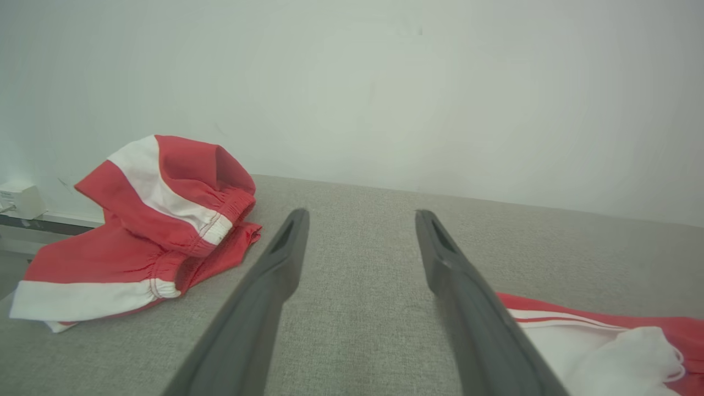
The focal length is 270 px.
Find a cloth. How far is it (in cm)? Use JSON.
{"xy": [172, 188], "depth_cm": 20.4}
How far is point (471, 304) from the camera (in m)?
0.07
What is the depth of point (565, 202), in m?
0.63
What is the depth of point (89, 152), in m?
0.62
